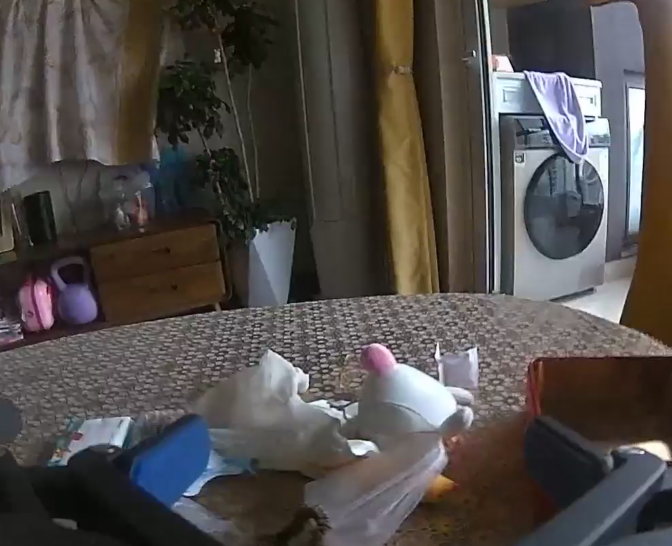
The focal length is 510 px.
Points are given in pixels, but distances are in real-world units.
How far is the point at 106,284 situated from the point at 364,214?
1.000 metres

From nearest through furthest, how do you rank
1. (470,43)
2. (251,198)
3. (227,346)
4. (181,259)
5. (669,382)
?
(669,382) → (227,346) → (470,43) → (181,259) → (251,198)

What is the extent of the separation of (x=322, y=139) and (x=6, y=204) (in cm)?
132.8

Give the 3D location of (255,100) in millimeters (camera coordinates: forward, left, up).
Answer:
(1895, 321, 676)

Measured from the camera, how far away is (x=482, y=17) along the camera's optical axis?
1526mm

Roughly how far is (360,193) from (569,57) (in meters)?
1.205

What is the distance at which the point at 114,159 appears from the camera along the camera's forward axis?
5.971ft

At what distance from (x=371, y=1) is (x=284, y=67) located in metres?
0.456

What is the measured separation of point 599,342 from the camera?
1.979ft

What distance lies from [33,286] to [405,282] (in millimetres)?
1407

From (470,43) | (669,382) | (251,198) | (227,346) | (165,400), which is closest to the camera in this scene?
(669,382)

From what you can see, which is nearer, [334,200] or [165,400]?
[165,400]

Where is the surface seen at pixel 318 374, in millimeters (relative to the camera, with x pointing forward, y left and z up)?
(612, 22, -124)

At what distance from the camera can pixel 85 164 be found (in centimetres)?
188.2

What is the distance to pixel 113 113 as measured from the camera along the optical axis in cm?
178.1

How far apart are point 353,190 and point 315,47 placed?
0.564 metres

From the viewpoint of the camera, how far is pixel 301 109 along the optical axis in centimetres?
187.5

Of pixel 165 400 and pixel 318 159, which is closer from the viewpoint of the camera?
pixel 165 400

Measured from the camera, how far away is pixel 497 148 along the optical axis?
1722 millimetres

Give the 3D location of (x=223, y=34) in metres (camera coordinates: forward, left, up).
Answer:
(1.753, 0.439, 0.910)

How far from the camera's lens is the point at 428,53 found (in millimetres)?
1643

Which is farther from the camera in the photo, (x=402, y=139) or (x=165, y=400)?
(x=402, y=139)

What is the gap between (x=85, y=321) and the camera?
5.665 ft
